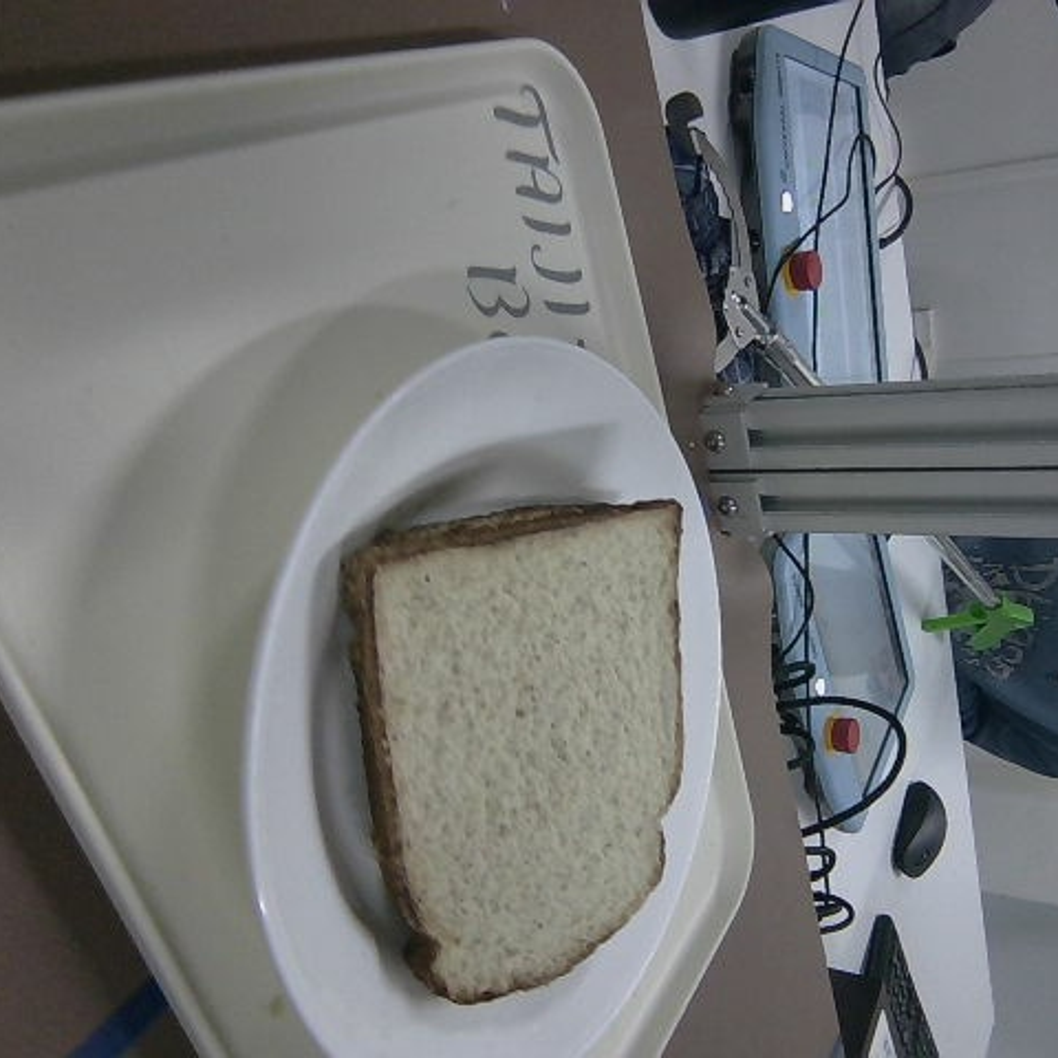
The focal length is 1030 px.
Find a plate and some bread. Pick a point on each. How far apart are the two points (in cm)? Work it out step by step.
Plate: pixel (516, 419), depth ≈ 32.2 cm
Bread: pixel (516, 660), depth ≈ 28.1 cm
Offset in the image plane ≈ 7.1 cm
Depth offset = 32.2 - 28.1 = 4.1 cm
Total distance = √(offset in the image plane² + depth offset²) = √(7.1² + 4.1²) = 8.2 cm
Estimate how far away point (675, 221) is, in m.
0.446
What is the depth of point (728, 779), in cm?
49.0
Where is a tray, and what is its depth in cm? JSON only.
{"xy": [203, 265], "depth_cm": 24.6}
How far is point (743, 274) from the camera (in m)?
0.637
